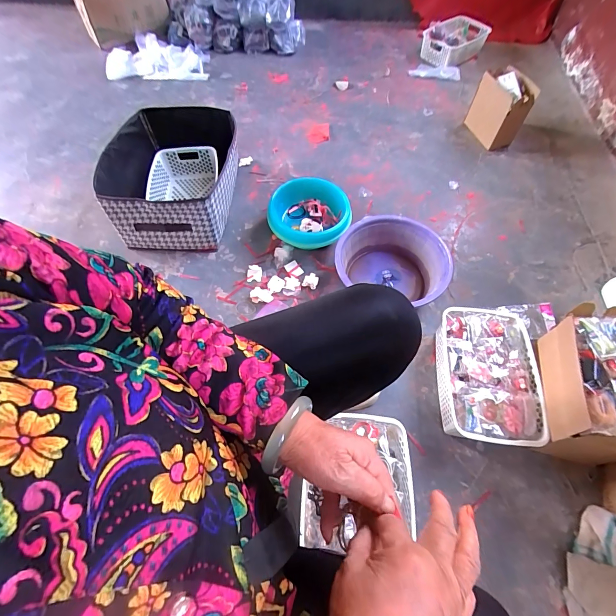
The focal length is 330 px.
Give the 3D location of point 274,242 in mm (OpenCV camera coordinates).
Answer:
(-102, -201, 1014)

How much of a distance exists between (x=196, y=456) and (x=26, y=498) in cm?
9.2

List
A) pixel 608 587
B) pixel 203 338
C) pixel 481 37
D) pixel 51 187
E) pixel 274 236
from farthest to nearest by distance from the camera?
pixel 481 37, pixel 51 187, pixel 274 236, pixel 608 587, pixel 203 338

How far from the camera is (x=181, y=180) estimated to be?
1.19 metres

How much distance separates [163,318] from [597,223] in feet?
4.38

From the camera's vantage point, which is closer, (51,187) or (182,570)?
(182,570)

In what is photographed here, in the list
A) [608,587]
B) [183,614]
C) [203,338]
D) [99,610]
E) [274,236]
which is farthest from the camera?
[274,236]

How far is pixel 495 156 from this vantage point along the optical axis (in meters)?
1.21

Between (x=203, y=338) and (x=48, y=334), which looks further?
(x=203, y=338)

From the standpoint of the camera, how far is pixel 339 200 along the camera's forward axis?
971 millimetres

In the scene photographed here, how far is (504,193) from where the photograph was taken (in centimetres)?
110.6

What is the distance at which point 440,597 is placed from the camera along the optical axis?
0.696 ft

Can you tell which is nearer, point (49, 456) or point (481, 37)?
point (49, 456)

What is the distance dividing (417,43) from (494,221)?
101.6 cm

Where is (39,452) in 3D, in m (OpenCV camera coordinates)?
(-0.118, 0.064, 0.146)

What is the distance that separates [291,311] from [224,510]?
0.750 feet

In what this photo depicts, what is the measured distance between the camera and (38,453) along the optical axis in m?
0.15

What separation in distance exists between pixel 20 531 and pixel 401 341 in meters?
0.34

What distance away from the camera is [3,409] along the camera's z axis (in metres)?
0.14

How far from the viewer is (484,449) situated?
0.74m

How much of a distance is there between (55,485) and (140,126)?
126.6 cm

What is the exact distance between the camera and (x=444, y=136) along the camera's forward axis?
1223mm

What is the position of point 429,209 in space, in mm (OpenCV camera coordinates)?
(393, -318, 1080)
